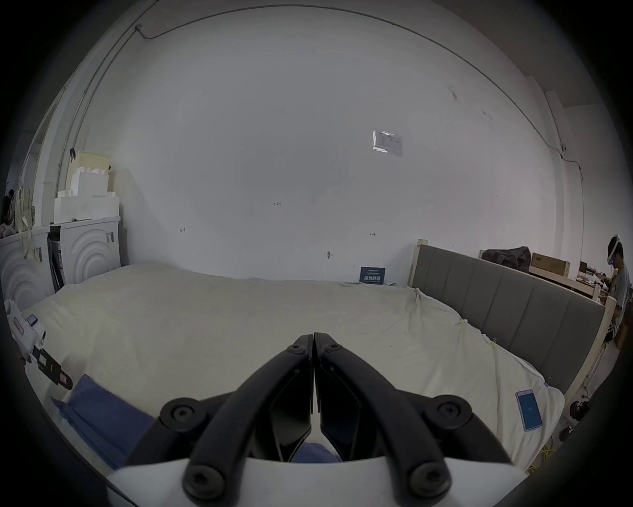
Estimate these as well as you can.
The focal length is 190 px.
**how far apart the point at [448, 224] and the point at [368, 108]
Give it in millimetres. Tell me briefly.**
Around 1040mm.

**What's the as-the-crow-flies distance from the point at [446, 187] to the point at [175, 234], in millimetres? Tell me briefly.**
About 2006mm.

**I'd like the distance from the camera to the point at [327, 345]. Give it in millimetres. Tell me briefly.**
Somewhere near 88mm.

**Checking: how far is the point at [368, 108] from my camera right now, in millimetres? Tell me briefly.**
Its depth is about 1004mm.

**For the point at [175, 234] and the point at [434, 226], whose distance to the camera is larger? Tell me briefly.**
That's the point at [434, 226].

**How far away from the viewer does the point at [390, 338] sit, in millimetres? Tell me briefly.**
Roughly 582mm from the viewpoint.

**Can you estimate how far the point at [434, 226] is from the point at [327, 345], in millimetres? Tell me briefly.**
That's roughly 1435mm.

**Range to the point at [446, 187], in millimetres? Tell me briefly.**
I'd say 1159mm.

